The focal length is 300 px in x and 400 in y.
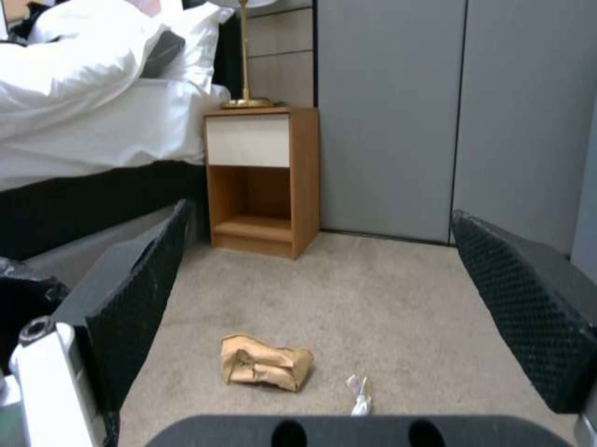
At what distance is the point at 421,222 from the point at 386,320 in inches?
22.74

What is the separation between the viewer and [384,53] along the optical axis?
3.892 feet

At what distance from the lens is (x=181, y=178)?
1190 mm

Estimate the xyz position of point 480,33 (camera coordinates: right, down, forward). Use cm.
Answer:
(64.4, -50.6, 105.9)

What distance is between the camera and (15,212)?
704 millimetres

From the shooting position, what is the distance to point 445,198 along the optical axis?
3.975ft

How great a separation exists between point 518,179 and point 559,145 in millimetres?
141

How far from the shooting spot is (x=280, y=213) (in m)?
1.440

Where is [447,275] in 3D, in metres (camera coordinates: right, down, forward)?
(0.502, 0.131, 1.016)

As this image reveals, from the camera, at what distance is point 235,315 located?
85.2cm

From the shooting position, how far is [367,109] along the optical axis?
1254 millimetres

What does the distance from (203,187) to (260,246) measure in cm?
33.1

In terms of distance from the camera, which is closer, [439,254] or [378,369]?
[378,369]

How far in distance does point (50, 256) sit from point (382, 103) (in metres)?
1.154

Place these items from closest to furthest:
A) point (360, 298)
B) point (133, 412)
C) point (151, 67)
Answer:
1. point (133, 412)
2. point (360, 298)
3. point (151, 67)

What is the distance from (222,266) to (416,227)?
802mm

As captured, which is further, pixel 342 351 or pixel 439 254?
pixel 439 254

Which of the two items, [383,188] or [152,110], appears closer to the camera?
[152,110]

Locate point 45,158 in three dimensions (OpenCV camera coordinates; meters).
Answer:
(-0.600, -0.116, 0.715)

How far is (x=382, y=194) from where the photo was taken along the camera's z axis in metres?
1.303

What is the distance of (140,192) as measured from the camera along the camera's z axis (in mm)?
1014

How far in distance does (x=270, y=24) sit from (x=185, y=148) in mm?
576

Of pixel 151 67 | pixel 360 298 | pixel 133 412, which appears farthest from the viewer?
pixel 151 67
